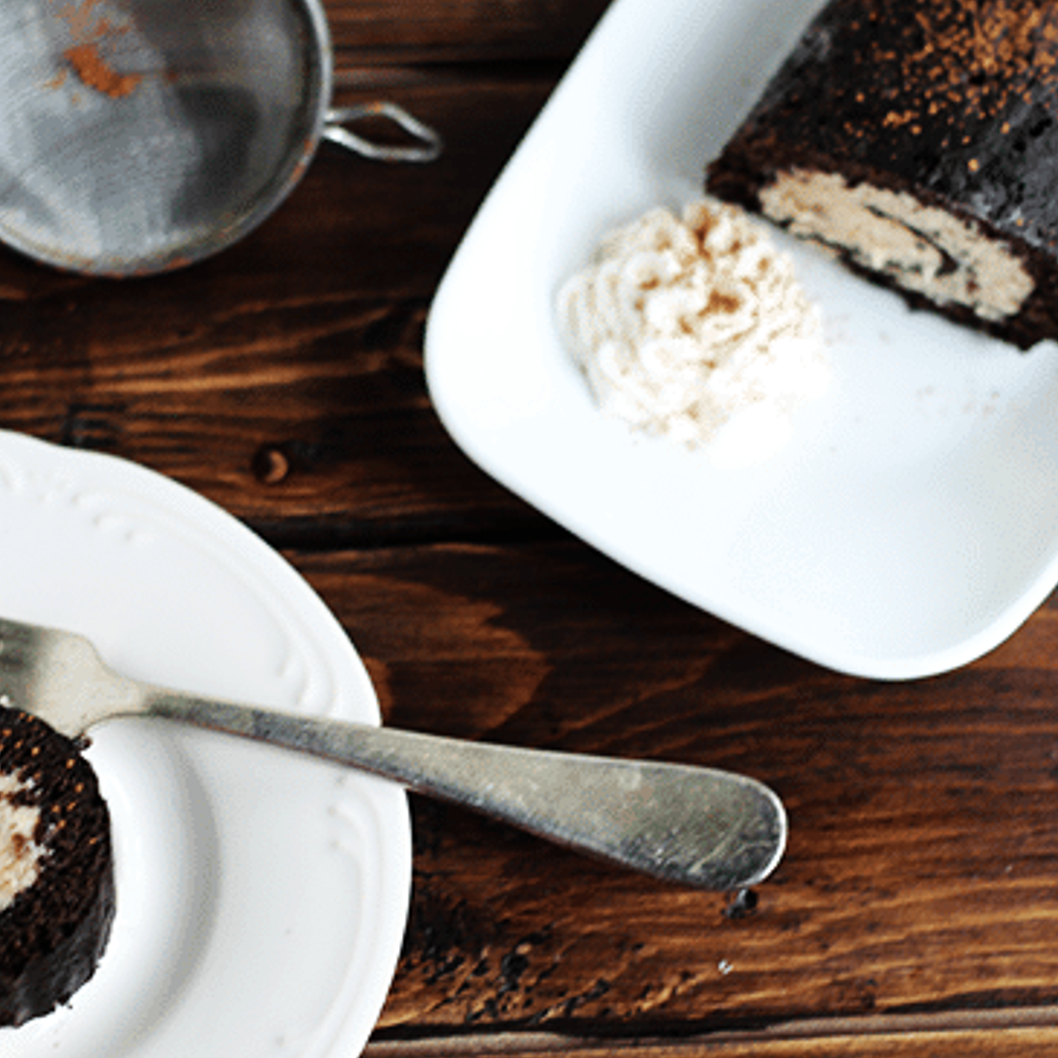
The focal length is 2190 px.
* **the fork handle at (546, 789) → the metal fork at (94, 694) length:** 80 millimeters
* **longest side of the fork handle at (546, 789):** 113 millimeters
